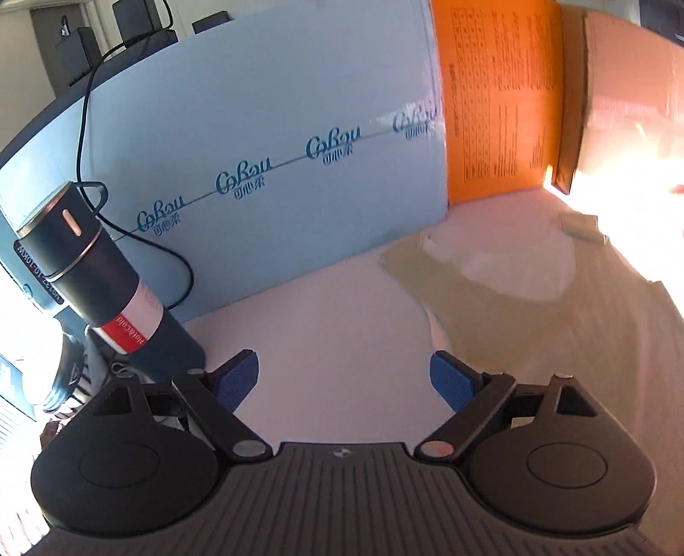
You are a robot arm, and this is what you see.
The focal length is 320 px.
The depth at the counter at (324, 324) is 32.6 cm.
In camera coordinates, the point at (256, 233) has a depth of 32.1 cm.
Judging by eye, the point at (434, 158) is 32.6 cm from the camera.
The depth of the point at (346, 106) is 25.9 cm.
Between the point at (109, 200) and the point at (452, 121), the one that comes first in depth is the point at (109, 200).
In camera coordinates, the point at (453, 251) has a depth of 35.8 cm.
